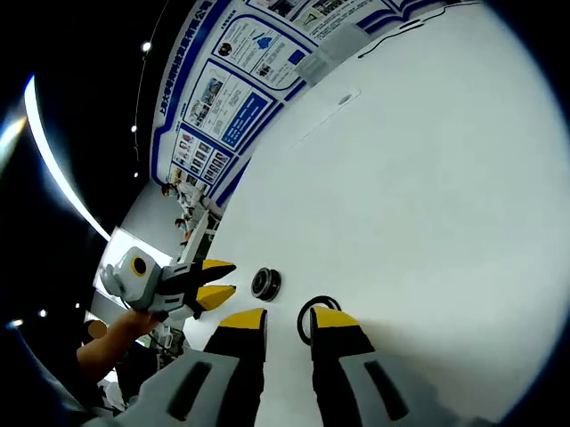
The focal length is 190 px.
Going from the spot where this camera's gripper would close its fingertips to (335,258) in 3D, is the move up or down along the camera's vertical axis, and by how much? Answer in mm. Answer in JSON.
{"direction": "up", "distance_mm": 26}

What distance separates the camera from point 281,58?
1.45m

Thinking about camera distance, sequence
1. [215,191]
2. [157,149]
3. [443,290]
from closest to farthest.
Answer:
[443,290] → [157,149] → [215,191]

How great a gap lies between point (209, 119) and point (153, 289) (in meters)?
2.70

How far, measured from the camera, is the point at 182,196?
7.480 feet

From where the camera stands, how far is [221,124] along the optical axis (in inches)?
90.42

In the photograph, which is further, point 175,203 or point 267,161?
point 175,203

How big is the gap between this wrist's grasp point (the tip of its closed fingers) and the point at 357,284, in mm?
54

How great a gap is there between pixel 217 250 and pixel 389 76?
2.228 feet

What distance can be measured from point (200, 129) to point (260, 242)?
2785 millimetres

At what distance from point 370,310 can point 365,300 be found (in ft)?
0.03

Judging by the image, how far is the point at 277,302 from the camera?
0.690 feet

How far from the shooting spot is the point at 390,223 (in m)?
0.14

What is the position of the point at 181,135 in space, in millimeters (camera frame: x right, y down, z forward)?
(-1748, -1385, 2485)

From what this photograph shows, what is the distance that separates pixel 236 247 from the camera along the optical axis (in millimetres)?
445

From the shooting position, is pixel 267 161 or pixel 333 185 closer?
pixel 333 185

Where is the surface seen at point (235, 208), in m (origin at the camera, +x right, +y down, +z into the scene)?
(-0.198, -0.045, 0.683)

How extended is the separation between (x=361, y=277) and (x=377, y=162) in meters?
0.13

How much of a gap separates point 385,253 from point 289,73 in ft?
7.24

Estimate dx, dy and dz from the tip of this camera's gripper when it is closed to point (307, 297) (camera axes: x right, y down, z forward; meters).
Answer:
(0.015, 0.014, 0.049)

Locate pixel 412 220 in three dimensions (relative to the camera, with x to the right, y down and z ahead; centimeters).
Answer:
(9.5, 0.0, 12.2)

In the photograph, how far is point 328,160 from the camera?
282 mm

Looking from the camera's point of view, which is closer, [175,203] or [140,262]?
[140,262]

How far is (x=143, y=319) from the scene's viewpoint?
0.597 feet

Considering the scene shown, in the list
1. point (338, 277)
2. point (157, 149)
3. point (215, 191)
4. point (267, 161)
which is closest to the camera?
point (338, 277)

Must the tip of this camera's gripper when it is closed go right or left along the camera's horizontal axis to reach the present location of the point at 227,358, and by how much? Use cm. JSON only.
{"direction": "left", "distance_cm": 2.8}

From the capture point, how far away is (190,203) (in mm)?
2240
